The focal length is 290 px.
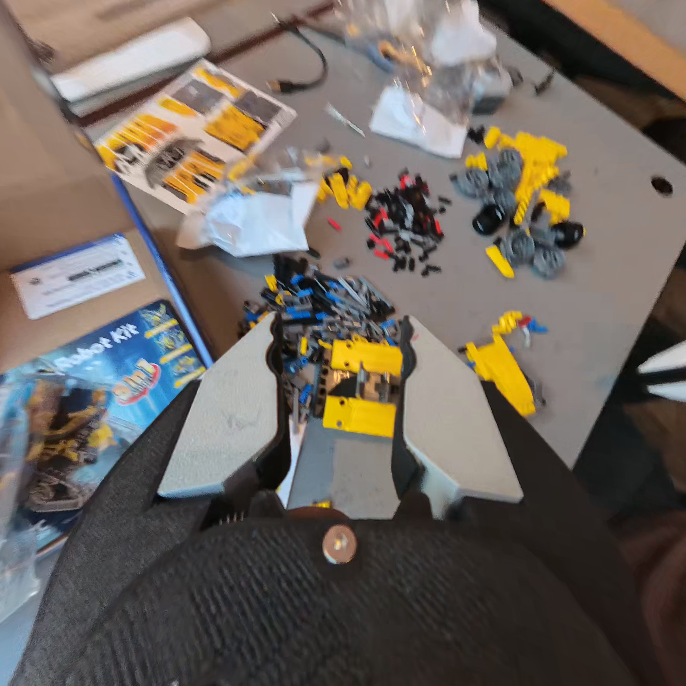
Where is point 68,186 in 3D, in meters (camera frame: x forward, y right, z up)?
(0.219, -0.209, 0.119)

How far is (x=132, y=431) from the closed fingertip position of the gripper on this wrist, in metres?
0.19

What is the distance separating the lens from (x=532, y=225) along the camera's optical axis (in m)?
0.34

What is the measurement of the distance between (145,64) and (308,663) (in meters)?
0.51

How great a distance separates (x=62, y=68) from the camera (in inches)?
9.15

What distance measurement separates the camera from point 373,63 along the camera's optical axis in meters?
0.39

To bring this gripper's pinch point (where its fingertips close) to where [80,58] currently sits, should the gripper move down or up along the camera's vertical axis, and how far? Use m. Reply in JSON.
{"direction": "up", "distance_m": 0.219}

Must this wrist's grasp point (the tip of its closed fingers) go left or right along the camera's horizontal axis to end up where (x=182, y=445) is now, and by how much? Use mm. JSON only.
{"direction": "left", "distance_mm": 39}

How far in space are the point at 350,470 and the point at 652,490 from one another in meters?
0.40

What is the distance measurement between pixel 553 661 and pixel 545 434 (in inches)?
11.48

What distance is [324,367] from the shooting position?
0.25 metres

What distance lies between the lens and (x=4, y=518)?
16.4 centimetres

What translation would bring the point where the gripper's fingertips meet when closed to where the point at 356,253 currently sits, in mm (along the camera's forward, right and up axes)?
(149, 14, 78)

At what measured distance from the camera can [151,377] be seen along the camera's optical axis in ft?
0.74

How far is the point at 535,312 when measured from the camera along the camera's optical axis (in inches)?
12.34

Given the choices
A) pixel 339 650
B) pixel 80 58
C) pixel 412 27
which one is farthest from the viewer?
pixel 412 27

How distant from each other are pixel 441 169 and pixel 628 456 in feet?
1.41

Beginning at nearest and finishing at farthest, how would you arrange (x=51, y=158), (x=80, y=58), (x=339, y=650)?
(x=339, y=650)
(x=51, y=158)
(x=80, y=58)

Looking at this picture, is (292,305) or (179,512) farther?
(292,305)

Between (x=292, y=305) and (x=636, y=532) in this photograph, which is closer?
(x=292, y=305)

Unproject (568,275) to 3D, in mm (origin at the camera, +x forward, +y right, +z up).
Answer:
(336, 264, 79)

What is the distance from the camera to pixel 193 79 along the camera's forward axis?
335 mm

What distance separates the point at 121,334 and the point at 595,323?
47.0 centimetres

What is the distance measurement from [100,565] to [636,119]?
1.14 metres

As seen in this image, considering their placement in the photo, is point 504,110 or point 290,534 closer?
point 290,534

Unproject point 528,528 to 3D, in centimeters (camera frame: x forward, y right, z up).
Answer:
(5.6, 3.6, -3.6)

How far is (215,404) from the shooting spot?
0.269 feet
